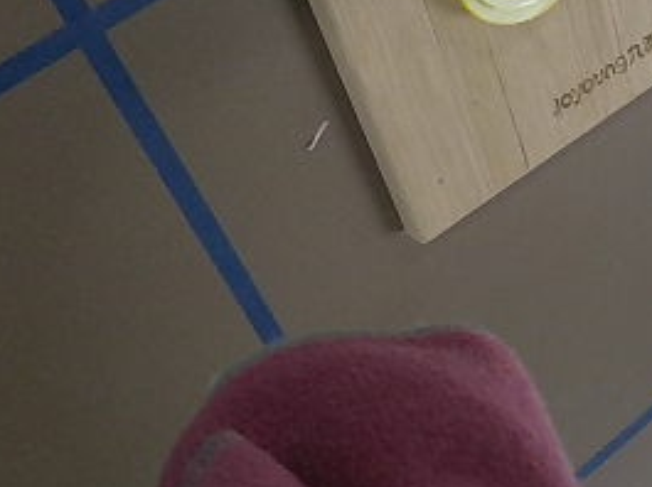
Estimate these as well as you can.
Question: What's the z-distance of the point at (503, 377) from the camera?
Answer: Close to 8.7 in.

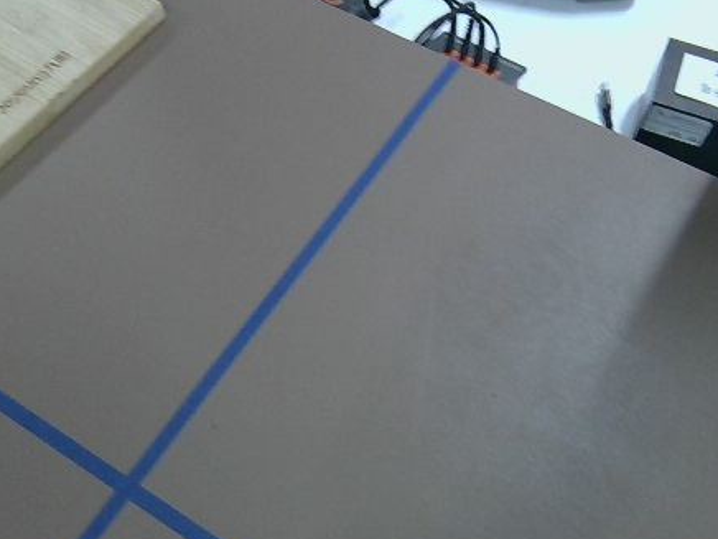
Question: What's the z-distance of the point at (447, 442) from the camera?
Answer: Close to 17.9 in.

